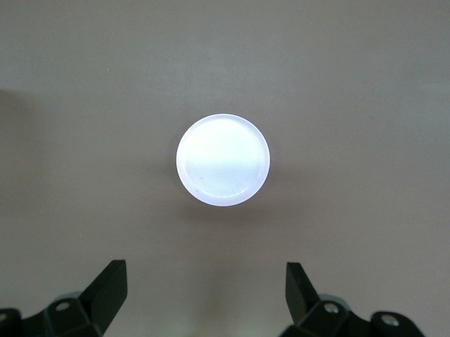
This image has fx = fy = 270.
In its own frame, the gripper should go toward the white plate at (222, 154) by 0.6cm right and 4.6cm up.
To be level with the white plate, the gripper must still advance 38.9cm.
